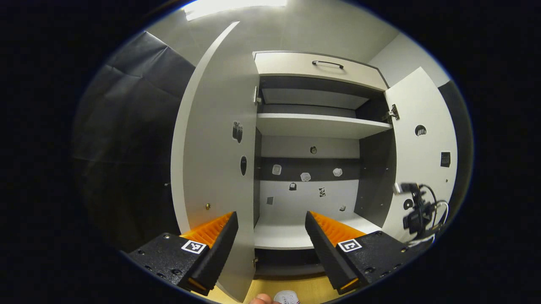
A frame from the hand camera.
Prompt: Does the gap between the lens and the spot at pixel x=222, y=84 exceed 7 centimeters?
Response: Yes

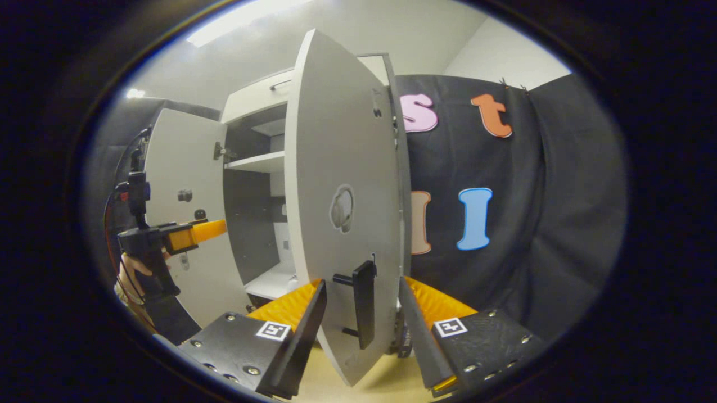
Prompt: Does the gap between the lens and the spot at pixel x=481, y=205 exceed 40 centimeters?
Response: Yes

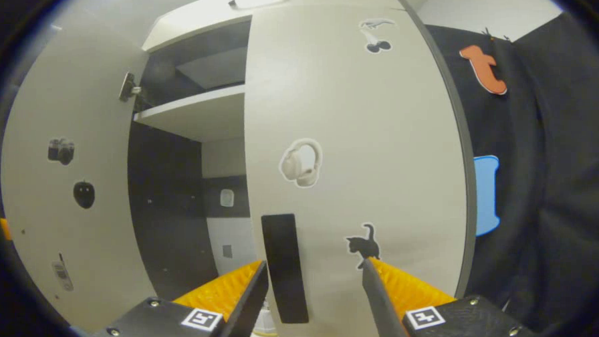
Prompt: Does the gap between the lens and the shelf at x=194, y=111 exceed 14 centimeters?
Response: Yes

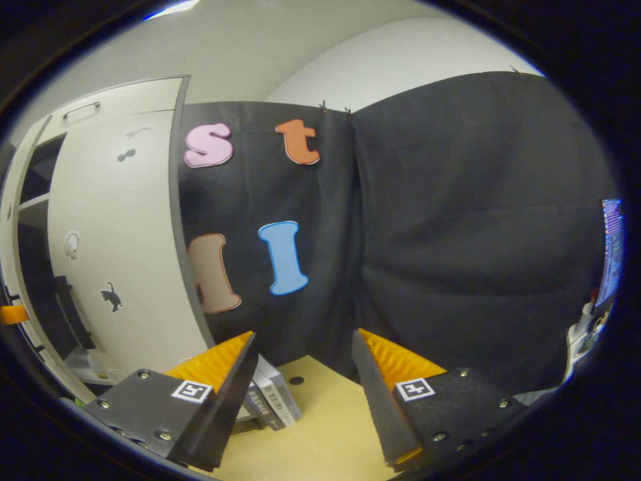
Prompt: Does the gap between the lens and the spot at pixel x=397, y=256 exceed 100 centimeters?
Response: No

